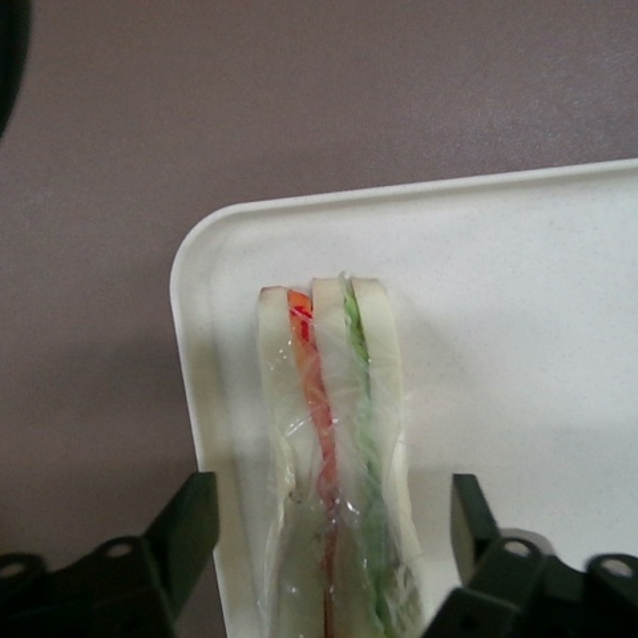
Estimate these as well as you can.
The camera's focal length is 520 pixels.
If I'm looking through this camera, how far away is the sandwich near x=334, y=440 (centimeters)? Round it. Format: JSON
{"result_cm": 16}
